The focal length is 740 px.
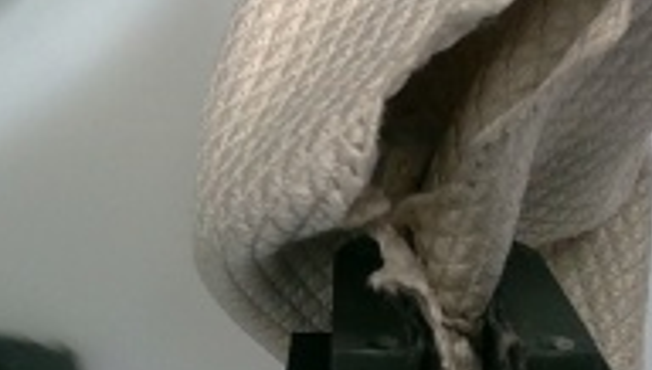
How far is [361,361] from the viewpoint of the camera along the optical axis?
7.7cm

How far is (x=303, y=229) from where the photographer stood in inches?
3.40

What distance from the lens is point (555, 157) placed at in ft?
0.296

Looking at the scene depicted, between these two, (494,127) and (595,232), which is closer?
(494,127)

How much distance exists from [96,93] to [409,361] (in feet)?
0.220

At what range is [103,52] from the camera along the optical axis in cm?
11.5

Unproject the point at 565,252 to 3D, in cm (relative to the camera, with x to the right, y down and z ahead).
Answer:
(3.8, 1.1, 11.5)

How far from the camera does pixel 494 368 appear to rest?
8.0 centimetres

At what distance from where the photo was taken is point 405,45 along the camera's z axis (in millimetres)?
80

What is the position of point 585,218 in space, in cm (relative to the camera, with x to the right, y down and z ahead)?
(3.9, 0.5, 10.8)

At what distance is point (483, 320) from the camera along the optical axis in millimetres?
85

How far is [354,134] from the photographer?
3.16 inches

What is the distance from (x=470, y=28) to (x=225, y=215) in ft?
0.121

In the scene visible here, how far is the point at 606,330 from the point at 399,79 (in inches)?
2.45

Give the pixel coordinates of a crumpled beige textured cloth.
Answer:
(453, 52)
